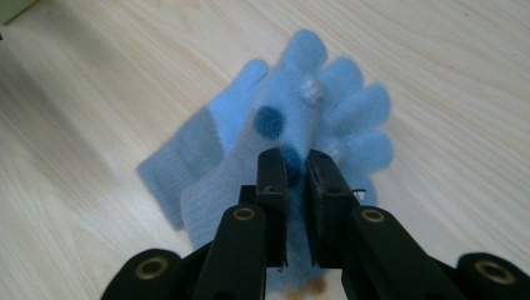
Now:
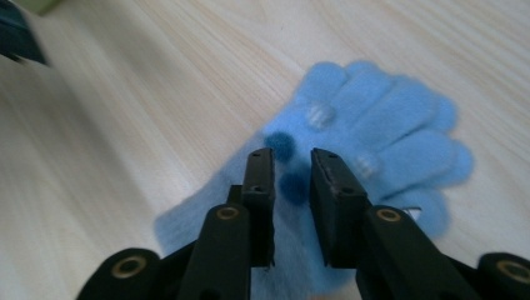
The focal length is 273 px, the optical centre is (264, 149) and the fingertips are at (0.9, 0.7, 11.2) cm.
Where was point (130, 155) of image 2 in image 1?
[92, 131]
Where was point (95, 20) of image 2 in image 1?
[55, 29]
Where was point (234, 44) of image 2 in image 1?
[169, 49]
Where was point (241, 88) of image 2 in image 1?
[175, 80]
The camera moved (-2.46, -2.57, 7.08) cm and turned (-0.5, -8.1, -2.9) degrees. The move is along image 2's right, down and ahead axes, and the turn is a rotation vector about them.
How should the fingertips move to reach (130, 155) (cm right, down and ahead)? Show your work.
Same point in image 1: (92, 131)
Lens distortion: small
With the camera's turn undone = (92, 131) rotated by (0.5, 8.1, 2.9) degrees = (143, 123)
Disparity in y = 123 - 155 = -32 px
Pixels from centre = 123 - 149 = -26 px
Depth = (focal length · move down - pixels from centre · move ahead) / disparity = (273 · (-2.57) - (-26) · 7.08) / (-32) = (-701.61 - (-184.08)) / (-32) = -517.53 / (-32) = 16.2 cm
Right of the camera = (x - centre x) · depth / focal length = (130 - 264) · 16.2 / 273 = -8.0 cm
Down from the camera = (y - centre y) · depth / focal length = (155 - 149) · 16.2 / 273 = 0.4 cm
Offset = (right, down, depth) - fingertips = (-8.0, 0.4, 16.2) - (0.9, 0.7, 11.2) = (-8.9, -0.3, 5.0) cm
Between the fingers? no
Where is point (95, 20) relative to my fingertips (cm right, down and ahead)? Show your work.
Same point in image 1: (55, 29)
Lens distortion: small
With the camera's turn undone = (55, 29) rotated by (0.5, 8.1, 2.9) degrees = (116, 28)
Disparity in x = 116 - 95 = 21 px
Pixels from centre = 116 - 264 = -148 px
Depth = (focal length · move right - pixels from centre · move ahead) / disparity = (273 · (-2.46) - (-148) · 7.08) / 21 = (-671.58 - (-1047.84)) / 21 = 376.26 / 21 = 17.9 cm
Right of the camera ≈ -11.2 cm
Down from the camera ≈ -8.6 cm
Offset = (right, down, depth) - fingertips = (-11.2, -8.6, 17.9) - (0.9, 0.7, 11.2) = (-12.1, -9.3, 6.7) cm
Between the fingers? no
